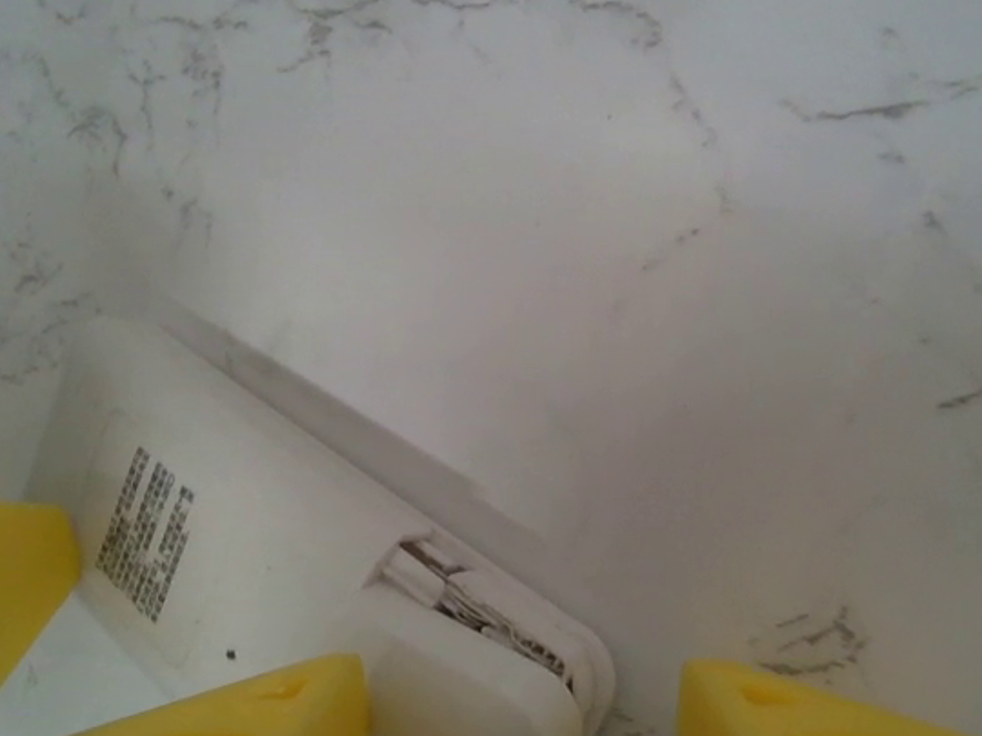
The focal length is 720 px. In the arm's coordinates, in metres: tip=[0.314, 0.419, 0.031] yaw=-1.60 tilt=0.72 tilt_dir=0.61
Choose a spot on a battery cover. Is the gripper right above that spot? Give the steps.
Battery cover: pixel (466, 718)
Going straight down, the gripper lands at: (524, 692)
Gap right in the image ≈ -0.005 m
Gap up in the image ≈ -0.003 m
Image right, in the arm's axes = (cos(yaw), sin(yaw)) = (cos(-1.60), sin(-1.60)) = (-0.029, -1.000)
Image up, in the arm's axes = (-sin(yaw), cos(yaw)) = (1.000, -0.029)
Move = gap right × image right + gap up × image up = -0.005 × (-0.029, -1.000) + (-0.003) × (1.000, -0.029) = (-0.003, 0.005) m
Goal = tip + move = (0.314, 0.419) + (-0.003, 0.005) = (0.311, 0.424) m
Distance to move = √((-0.003)² + 0.005²) = 0.006 m
Lined up (within 0.02 m)? 0.006 < 0.02, so yes
